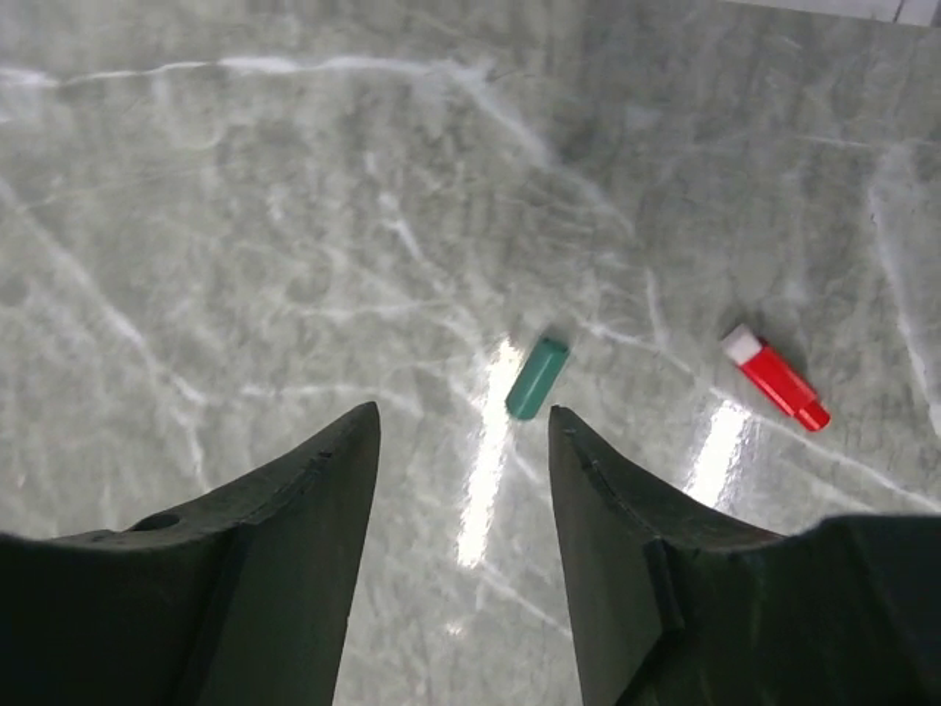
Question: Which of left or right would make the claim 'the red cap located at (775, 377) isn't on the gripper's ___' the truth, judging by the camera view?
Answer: Left

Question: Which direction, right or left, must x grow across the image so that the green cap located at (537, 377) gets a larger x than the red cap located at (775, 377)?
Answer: Left

